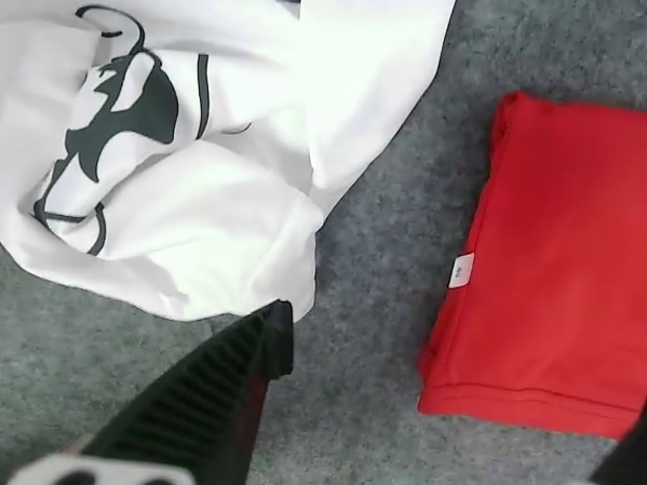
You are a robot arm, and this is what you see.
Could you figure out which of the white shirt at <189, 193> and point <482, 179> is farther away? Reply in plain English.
Between the white shirt at <189, 193> and point <482, 179>, the greater distance from the camera belongs to point <482, 179>.
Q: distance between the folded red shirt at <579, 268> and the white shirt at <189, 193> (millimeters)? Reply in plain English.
Measured in 3D, the distance from the folded red shirt at <579, 268> to the white shirt at <189, 193> is 191 mm.
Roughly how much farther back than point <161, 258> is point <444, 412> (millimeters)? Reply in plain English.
The camera's distance to point <444, 412> is greater than its distance to point <161, 258> by 51 mm.
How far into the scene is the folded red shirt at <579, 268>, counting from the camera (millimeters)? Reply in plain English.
The camera is separated from the folded red shirt at <579, 268> by 244 mm.
